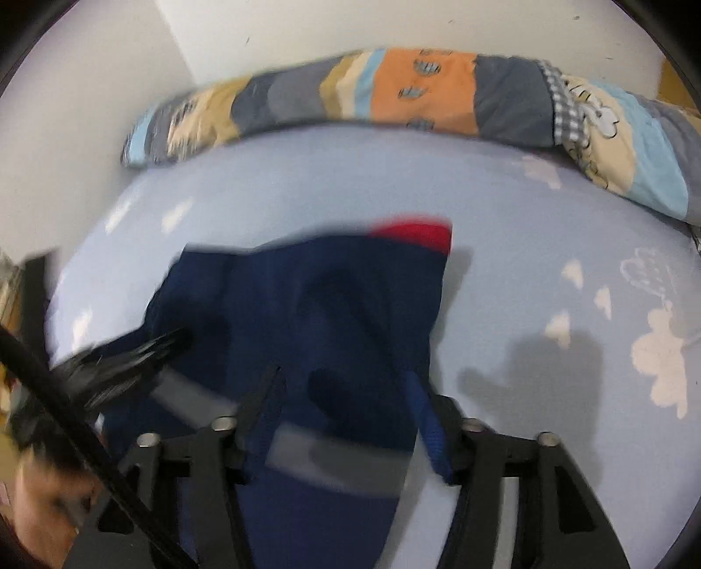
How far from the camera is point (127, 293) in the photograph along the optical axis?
33.7 centimetres

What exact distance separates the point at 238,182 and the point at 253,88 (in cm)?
25.7

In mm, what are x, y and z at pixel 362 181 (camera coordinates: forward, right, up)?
(336, 21, 158)

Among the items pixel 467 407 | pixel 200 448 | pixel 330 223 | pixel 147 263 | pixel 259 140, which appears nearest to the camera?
pixel 200 448

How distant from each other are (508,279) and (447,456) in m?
0.207

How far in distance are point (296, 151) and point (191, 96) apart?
1.644 ft

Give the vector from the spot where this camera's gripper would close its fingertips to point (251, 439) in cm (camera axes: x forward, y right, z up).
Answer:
(-5.8, -3.0, -0.6)

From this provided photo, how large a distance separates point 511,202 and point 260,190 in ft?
1.179

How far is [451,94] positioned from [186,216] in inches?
19.28

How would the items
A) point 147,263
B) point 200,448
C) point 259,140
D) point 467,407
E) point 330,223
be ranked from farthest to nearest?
point 259,140
point 147,263
point 330,223
point 467,407
point 200,448

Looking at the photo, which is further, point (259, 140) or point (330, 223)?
point (259, 140)

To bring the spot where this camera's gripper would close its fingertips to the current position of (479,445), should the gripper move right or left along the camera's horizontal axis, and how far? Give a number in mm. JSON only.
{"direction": "right", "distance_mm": 39}

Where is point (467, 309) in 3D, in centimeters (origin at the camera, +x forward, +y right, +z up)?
(21.4, 10.3, -0.8)

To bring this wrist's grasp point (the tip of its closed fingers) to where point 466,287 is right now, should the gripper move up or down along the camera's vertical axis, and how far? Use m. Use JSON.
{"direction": "up", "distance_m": 0.048}

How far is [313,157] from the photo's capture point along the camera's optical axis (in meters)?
0.402

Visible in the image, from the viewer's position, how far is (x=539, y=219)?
0.252 metres

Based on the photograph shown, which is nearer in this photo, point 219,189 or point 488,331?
point 488,331

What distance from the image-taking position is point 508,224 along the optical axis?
256mm

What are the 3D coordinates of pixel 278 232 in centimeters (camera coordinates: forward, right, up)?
(31.6, -8.4, 8.3)

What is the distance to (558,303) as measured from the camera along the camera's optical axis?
0.638 feet

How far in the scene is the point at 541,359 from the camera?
0.175 meters

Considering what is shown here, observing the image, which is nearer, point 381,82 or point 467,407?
point 467,407

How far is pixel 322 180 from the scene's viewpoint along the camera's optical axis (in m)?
0.355

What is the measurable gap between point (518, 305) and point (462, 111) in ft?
1.043

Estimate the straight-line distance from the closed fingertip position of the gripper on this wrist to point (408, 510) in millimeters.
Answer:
119

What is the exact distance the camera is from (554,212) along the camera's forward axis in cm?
25.3

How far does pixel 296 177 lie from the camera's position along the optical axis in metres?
0.378
